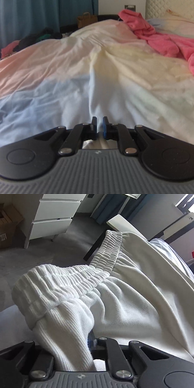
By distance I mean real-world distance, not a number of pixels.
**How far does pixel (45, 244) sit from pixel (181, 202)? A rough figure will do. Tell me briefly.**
Roughly 165 centimetres.

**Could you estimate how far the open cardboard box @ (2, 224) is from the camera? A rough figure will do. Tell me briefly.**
It's about 74 centimetres away.

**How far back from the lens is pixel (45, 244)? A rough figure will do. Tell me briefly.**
Maybe 117 centimetres.

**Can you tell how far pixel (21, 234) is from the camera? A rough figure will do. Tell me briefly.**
108 centimetres from the camera.

